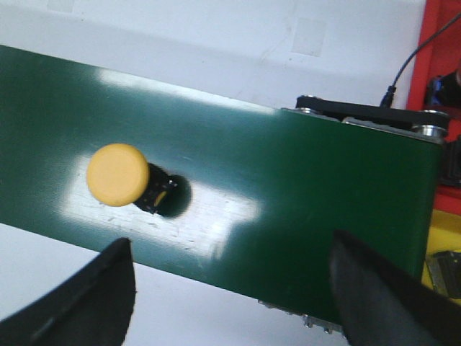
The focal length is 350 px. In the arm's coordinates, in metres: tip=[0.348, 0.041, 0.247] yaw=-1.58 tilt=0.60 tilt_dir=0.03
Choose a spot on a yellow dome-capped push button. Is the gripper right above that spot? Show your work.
Yellow dome-capped push button: pixel (117, 172)
Going straight down, the gripper lands at: (242, 256)
Offset right in the image ≈ -0.053 m
Offset up in the image ≈ 0.038 m
Image right, in the arm's axes = (cos(yaw), sin(yaw)) = (cos(-1.58), sin(-1.58)) = (-0.009, -1.000)
Image up, in the arm's axes = (-sin(yaw), cos(yaw)) = (1.000, -0.009)
Move = offset right × image right + offset up × image up = -0.053 × (-0.009, -1.000) + 0.038 × (1.000, -0.009) = (0.038, 0.053) m
Goal = tip + move = (0.348, 0.041) + (0.038, 0.053) = (0.386, 0.094) m
Length of the move = √(0.038² + 0.053²) = 0.065 m
Lined up (within 0.02 m)? 0.065 ≥ 0.02, so no
